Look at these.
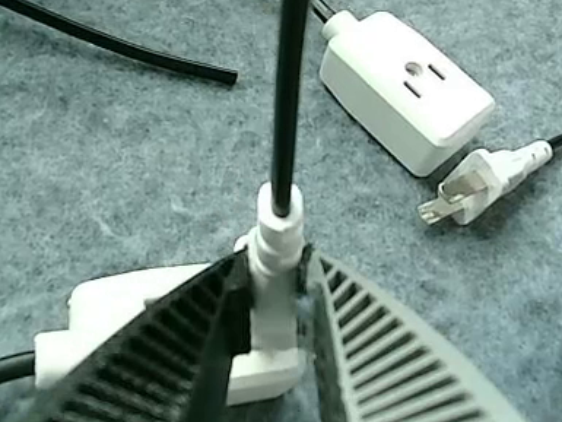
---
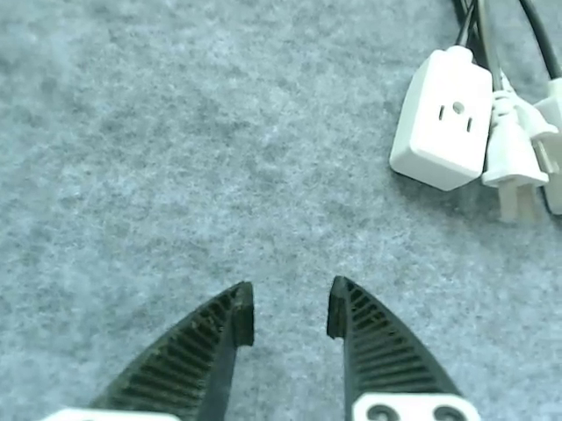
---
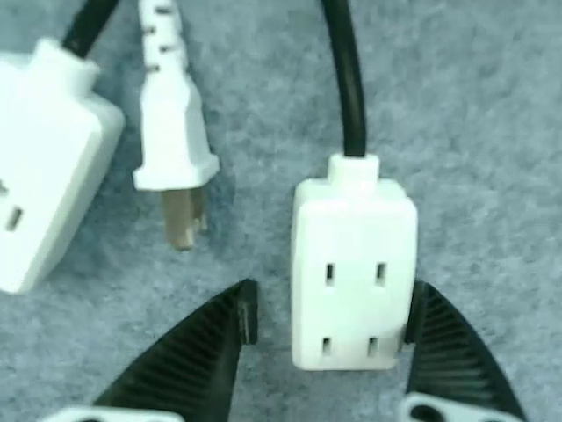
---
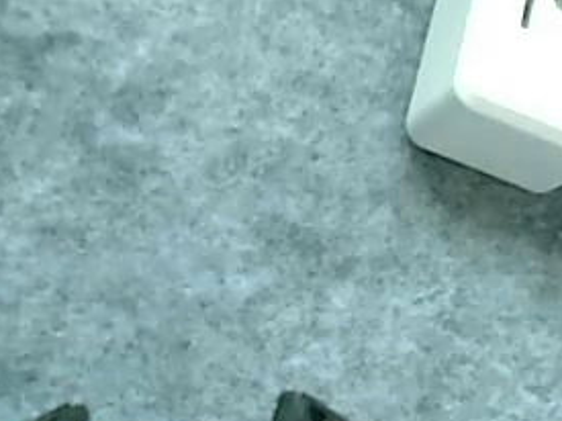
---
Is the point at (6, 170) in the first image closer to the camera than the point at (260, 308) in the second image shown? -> no
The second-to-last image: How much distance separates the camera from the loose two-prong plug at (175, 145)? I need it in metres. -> 0.084 meters
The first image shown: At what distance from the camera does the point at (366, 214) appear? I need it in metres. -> 0.193 meters
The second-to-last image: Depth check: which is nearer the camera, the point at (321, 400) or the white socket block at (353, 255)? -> the white socket block at (353, 255)
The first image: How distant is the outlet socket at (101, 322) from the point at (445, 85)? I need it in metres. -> 0.119 meters
